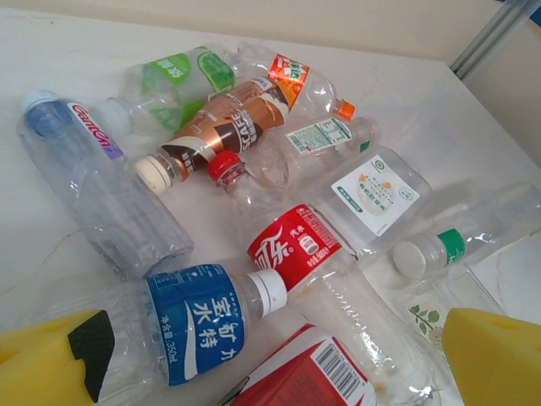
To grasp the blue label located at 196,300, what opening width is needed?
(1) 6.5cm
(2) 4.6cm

(2) 4.6cm

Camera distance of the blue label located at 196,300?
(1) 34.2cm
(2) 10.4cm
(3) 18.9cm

(3) 18.9cm

